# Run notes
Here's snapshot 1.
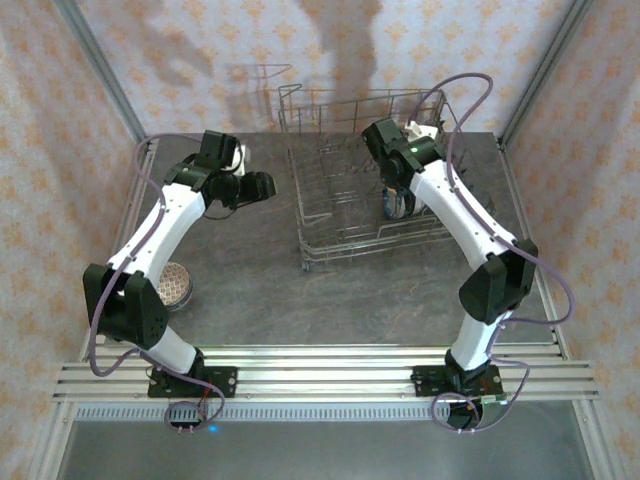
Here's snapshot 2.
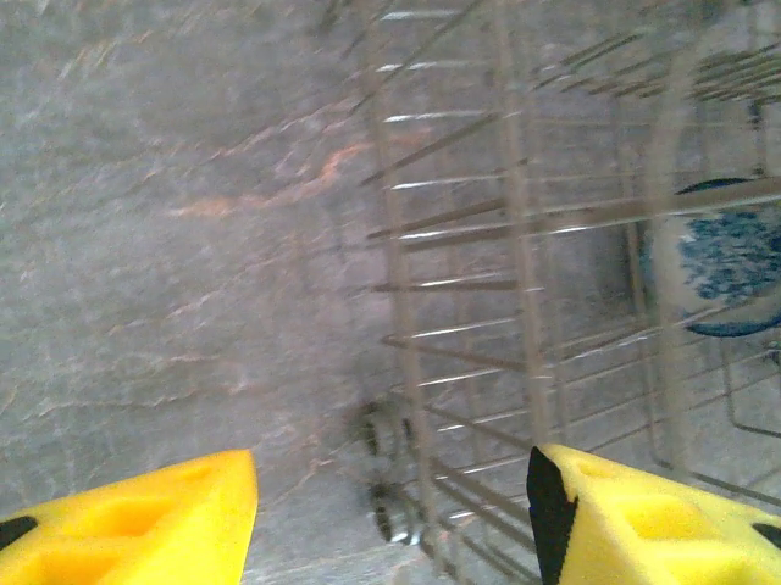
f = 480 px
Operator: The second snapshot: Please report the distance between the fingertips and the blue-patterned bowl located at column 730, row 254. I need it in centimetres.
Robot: That's about 40.8 cm.
